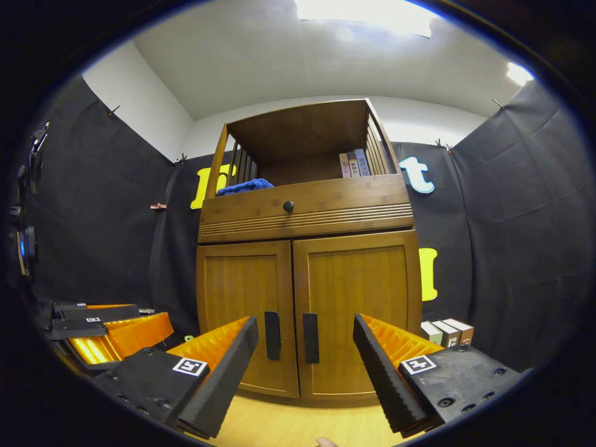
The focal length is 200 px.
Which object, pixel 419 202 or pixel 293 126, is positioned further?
pixel 419 202

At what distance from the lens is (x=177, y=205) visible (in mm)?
1051

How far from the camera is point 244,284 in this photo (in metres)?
0.448

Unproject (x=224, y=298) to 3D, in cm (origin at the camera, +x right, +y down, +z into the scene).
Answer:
(-18.7, 21.2, 44.7)

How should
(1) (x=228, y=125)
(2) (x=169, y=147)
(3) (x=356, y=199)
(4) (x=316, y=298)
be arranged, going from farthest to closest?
(2) (x=169, y=147) → (1) (x=228, y=125) → (3) (x=356, y=199) → (4) (x=316, y=298)

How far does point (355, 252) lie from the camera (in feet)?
1.340

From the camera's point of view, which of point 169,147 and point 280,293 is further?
point 169,147

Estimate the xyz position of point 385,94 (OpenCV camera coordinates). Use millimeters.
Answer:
(1007, -1742, 1716)

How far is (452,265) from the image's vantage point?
0.872 meters

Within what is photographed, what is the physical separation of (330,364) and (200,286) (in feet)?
1.294

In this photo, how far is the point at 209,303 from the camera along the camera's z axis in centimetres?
44.9

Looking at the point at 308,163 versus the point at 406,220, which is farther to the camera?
the point at 308,163

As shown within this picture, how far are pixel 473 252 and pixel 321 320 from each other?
3.596ft

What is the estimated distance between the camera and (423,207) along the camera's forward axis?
98.8 centimetres

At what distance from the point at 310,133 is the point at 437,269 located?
3.409ft

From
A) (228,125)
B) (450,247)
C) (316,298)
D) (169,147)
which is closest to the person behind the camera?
(316,298)

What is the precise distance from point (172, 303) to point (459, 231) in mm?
1722

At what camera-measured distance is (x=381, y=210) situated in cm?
42.5

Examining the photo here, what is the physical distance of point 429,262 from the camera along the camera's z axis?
91.2 centimetres

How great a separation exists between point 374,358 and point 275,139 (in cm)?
93.5

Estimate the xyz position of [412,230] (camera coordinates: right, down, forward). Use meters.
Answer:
(0.255, 0.015, 0.393)

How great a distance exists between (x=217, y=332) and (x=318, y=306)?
0.323 metres

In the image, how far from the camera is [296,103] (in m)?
1.857
